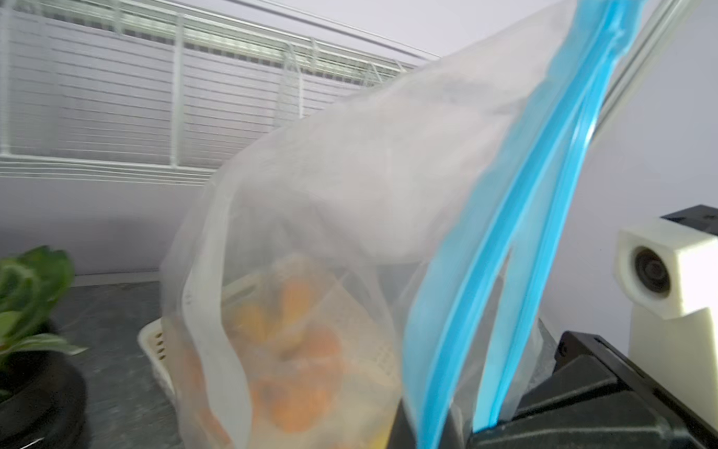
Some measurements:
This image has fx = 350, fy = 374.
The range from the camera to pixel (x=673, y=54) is 23.3 inches.
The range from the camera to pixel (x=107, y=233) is 23.0 inches.
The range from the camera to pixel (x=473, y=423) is 5.5 inches.
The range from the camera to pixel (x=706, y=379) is 4.6 inches.
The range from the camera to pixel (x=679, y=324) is 4.8 inches.
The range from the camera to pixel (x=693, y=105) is 22.0 inches.
